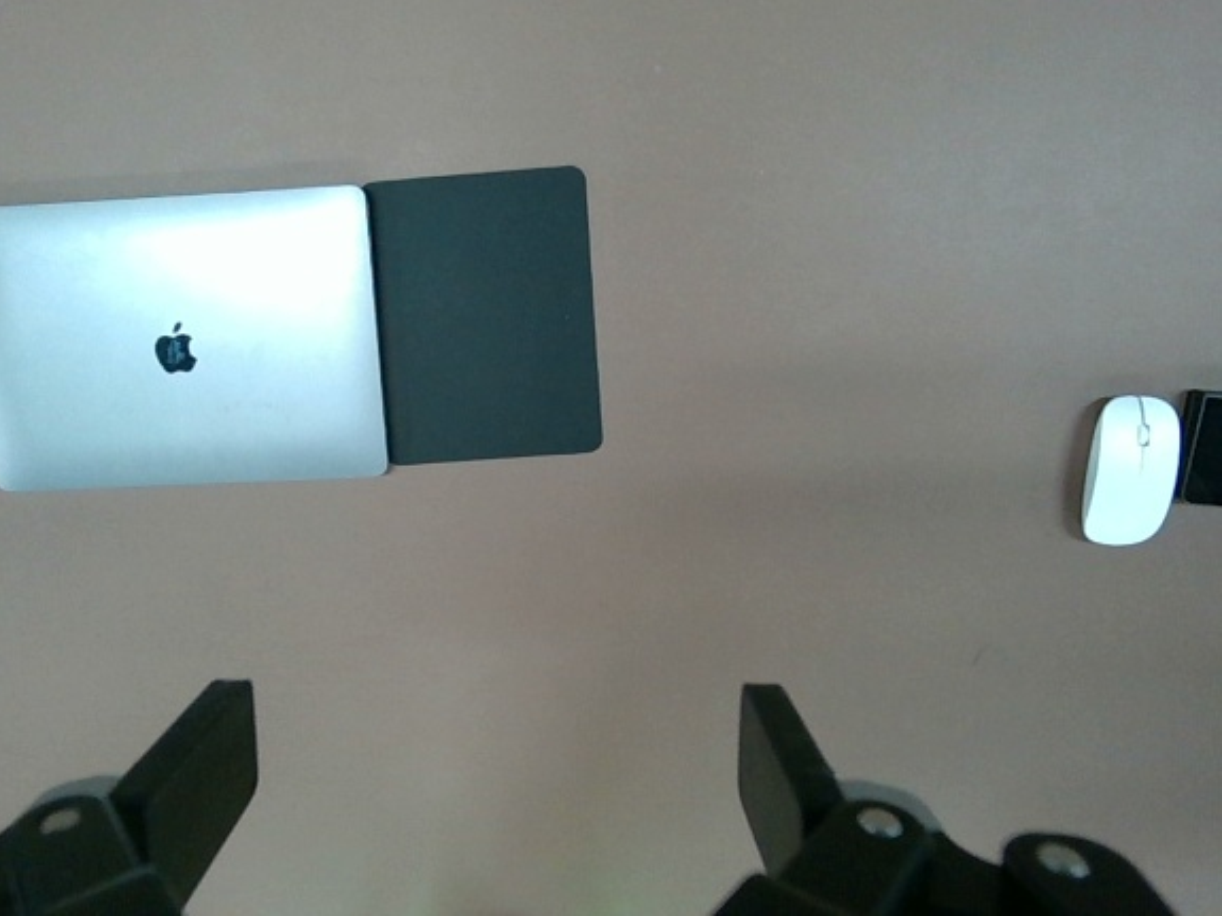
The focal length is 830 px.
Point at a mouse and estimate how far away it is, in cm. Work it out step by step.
Position in the image: (1133, 449)
Edges: (1121, 544), (1144, 395)
Span in the image = √((1144 - 1121)² + (544 - 395)²) = 151 px
Real span ≈ 11.1 cm
Distance = focal length × real span / span in the image = 830 × 11.1 / 151 = 61.0 cm
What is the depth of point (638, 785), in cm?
66.4
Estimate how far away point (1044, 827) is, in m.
0.663
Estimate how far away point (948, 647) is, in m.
0.640
